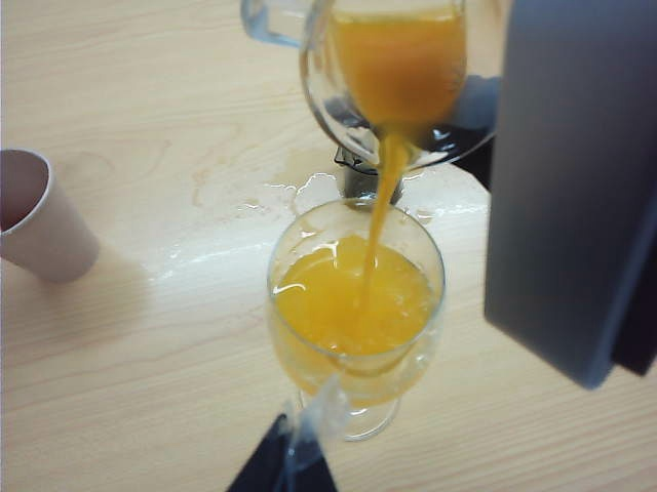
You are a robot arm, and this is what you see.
required lateral move for the cup at <46, 238> = left
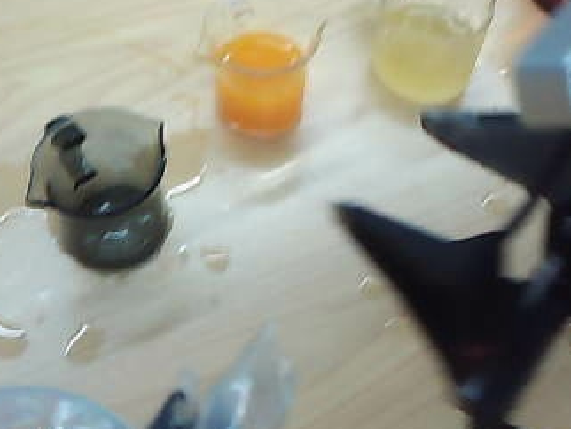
required lateral move for the cup at <428, 38> = right
